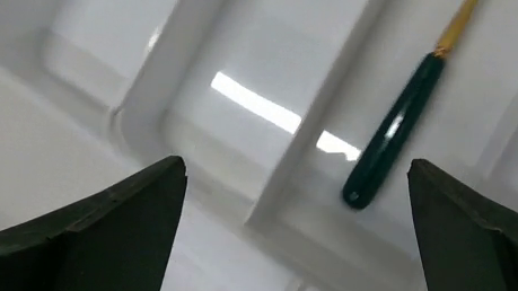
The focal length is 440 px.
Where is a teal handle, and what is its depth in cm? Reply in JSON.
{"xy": [378, 157], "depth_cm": 20.6}
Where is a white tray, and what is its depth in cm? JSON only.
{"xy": [248, 70], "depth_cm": 23.8}
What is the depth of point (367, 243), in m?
0.217
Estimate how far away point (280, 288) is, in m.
0.233
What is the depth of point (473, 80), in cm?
21.0
